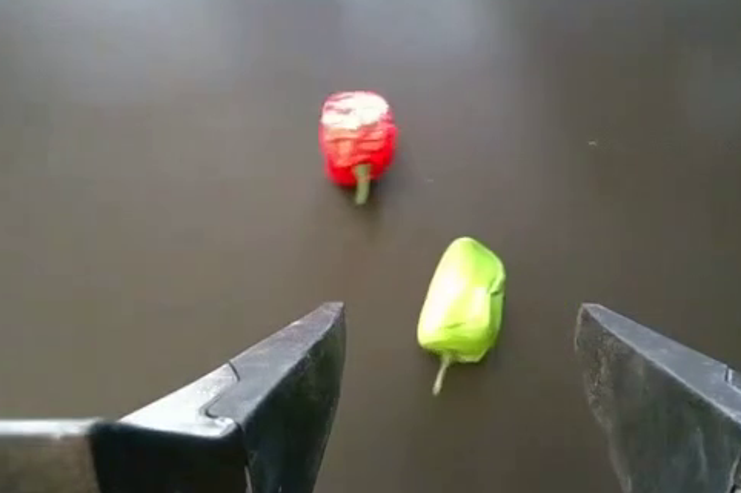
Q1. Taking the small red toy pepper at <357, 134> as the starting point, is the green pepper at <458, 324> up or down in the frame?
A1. down

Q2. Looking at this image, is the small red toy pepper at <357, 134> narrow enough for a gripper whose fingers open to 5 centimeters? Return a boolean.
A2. true

